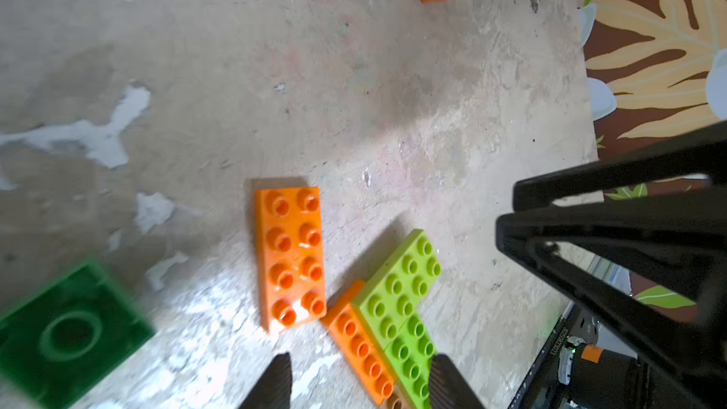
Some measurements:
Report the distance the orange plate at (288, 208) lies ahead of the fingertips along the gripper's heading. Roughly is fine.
About 3 in.
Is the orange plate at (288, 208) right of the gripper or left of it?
Hmm, left.
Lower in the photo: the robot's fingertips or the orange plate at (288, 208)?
In the photo, the robot's fingertips appear lower than the orange plate at (288, 208).
